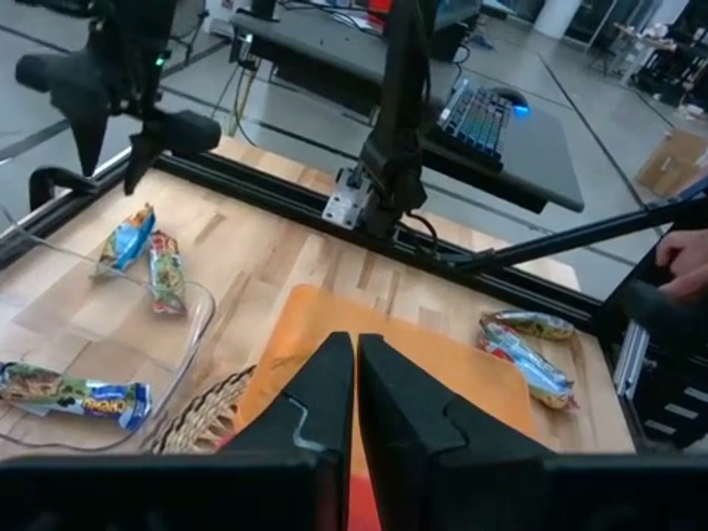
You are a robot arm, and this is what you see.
From the viewpoint of this photo, point x=685, y=369 is 721 mm away.
Seen from the camera, point x=238, y=208 lies at a depth of 678 mm.
Between point x=393, y=486 and point x=78, y=337, the one that comes first in depth is point x=393, y=486.
In the comparison between point x=640, y=28 and point x=230, y=177, the closer to the camera is point x=230, y=177.
Along the camera's viewing axis, point x=44, y=289 is 462 mm out.
Point x=238, y=208 and point x=230, y=177 sit about 77 mm from each other.
